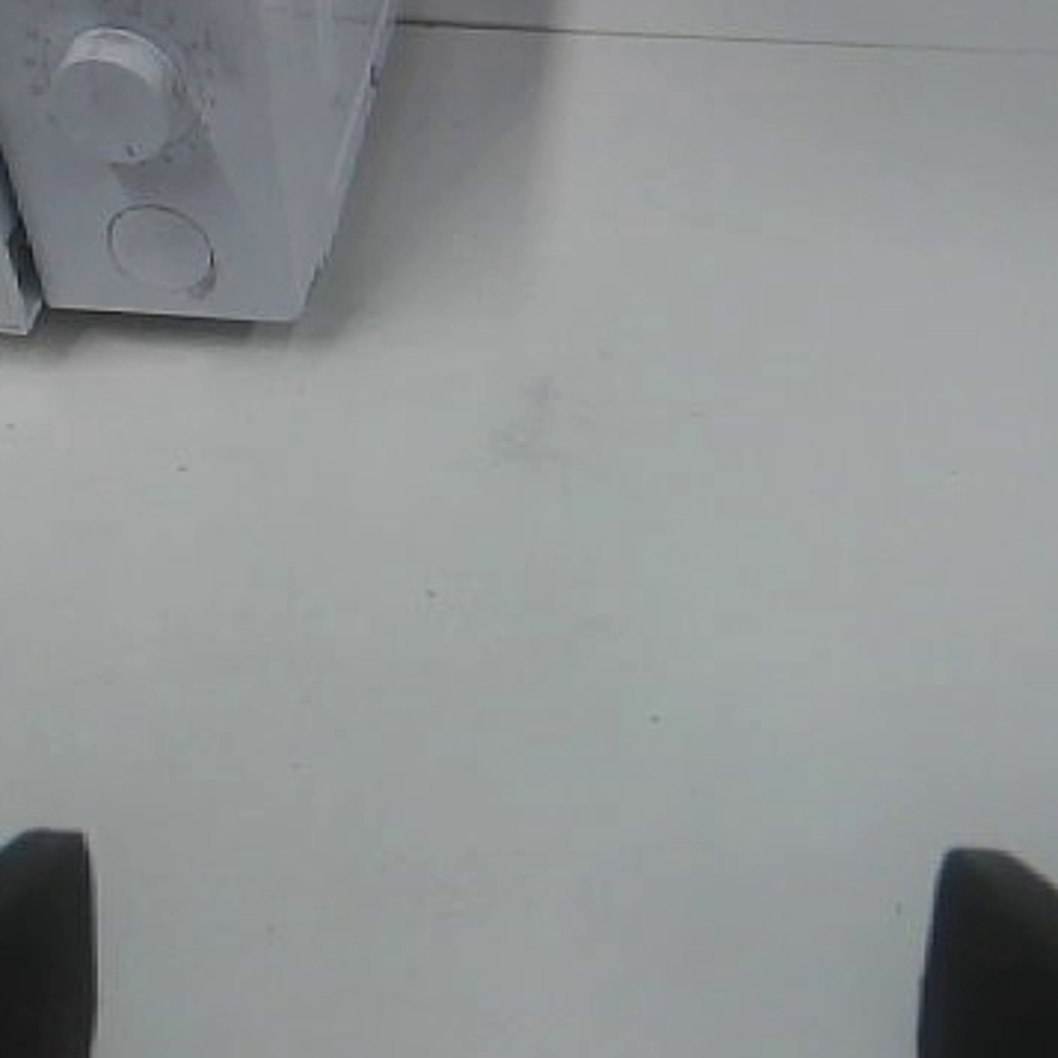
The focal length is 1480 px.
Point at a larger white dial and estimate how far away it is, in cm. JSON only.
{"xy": [120, 93], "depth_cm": 44.6}
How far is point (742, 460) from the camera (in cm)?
49.9
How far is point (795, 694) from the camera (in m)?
0.433
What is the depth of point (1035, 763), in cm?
41.8
